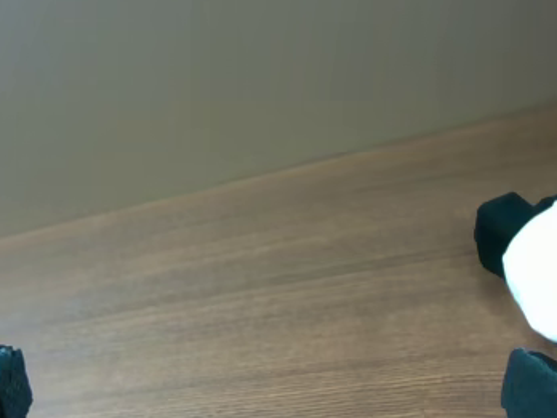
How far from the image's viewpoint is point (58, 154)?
2.165 feet

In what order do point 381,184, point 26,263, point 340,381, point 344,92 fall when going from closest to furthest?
point 340,381 < point 381,184 < point 344,92 < point 26,263

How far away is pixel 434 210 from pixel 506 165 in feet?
0.300

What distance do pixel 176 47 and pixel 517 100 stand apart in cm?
38.2

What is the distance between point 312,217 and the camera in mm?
522

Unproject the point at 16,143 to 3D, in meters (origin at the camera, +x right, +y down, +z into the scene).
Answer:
(-0.338, -0.085, 0.656)

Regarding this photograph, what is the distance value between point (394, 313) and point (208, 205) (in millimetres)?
306

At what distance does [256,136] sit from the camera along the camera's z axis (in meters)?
0.621

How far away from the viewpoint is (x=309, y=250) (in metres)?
0.473

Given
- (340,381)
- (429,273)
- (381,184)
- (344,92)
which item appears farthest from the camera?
(344,92)

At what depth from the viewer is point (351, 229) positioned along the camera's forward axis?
1.581ft

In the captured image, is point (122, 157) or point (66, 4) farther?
point (122, 157)

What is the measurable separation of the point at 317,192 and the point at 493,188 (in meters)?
0.178

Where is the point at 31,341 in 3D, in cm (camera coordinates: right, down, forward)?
(-23.0, 12.3, 48.1)

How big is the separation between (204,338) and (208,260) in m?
0.114

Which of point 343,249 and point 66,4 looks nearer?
point 343,249

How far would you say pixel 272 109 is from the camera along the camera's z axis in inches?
23.68

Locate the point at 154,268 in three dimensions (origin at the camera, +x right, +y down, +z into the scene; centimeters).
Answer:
(-12.6, 6.0, 52.9)

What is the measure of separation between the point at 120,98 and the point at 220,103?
0.120 meters

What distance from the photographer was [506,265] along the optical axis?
33.8 cm

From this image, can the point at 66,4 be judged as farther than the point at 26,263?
No

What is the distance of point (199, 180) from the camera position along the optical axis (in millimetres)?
661

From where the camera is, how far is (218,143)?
0.631 meters
